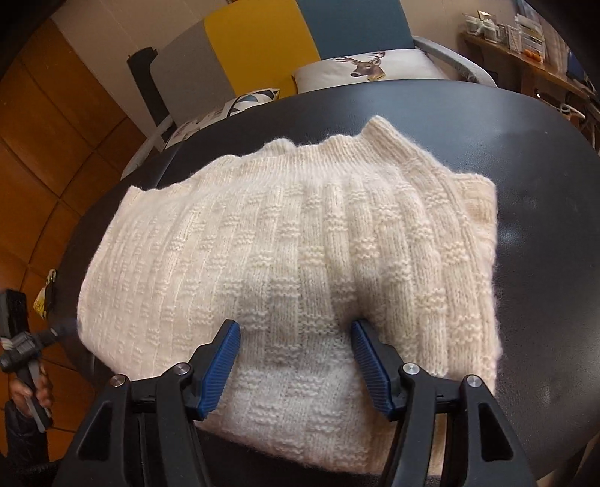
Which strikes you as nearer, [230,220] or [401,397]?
[401,397]

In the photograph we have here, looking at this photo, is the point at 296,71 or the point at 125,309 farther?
the point at 296,71

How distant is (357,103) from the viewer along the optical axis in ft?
0.891

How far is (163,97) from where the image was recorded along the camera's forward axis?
2.456 feet

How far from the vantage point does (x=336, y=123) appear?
256 mm

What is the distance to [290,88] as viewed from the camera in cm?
72.2

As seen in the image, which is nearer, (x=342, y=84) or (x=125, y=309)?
(x=125, y=309)

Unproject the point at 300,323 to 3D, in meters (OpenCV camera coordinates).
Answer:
(0.001, 0.032, 0.118)

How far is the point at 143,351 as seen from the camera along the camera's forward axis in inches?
5.37

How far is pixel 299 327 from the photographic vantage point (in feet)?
0.385

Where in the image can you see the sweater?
(300, 239)

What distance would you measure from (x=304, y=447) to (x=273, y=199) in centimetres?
16.0

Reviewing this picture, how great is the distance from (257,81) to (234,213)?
872mm

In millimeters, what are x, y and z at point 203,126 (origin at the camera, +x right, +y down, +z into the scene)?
(-325, -468, 658)

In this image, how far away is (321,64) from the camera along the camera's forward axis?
0.554 metres

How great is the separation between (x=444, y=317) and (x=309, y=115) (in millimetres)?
315

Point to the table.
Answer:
[543, 157]

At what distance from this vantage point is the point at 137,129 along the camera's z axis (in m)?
1.119

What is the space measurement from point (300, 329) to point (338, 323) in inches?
0.80
